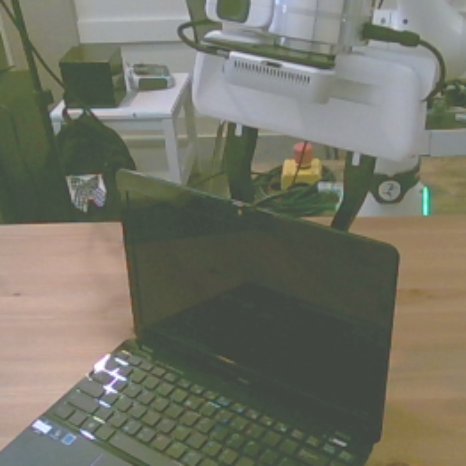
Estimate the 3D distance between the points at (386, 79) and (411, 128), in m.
0.042
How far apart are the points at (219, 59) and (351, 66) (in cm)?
11.6
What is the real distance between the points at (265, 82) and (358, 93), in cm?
7.9
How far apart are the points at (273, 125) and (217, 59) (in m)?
0.071
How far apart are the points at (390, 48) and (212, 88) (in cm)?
15.4
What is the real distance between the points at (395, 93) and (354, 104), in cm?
3.4
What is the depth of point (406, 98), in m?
0.518
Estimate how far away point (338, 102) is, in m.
0.542
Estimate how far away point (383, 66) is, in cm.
51.8
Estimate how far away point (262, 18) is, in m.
0.525
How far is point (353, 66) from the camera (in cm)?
52.8
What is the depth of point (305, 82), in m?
0.551
